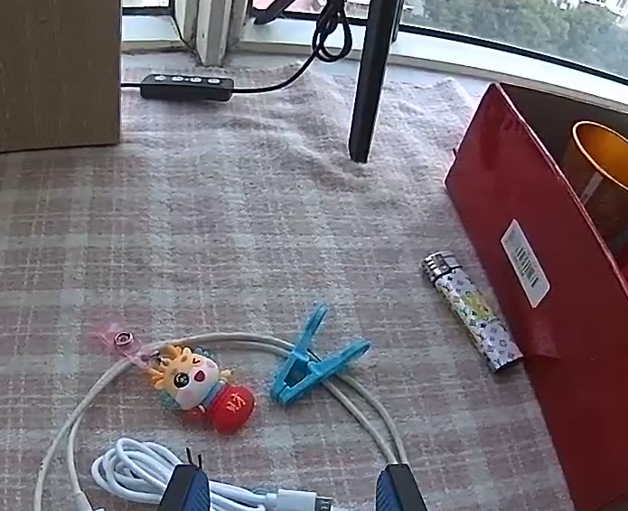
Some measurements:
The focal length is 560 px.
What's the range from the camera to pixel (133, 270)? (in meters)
I'd say 0.290 m.
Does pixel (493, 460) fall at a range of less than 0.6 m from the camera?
Yes
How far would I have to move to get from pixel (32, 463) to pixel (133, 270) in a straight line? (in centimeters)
The distance is about 11.8 cm.
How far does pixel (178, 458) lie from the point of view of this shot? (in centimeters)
About 22.6 cm from the camera.
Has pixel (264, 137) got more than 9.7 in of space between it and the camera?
Yes
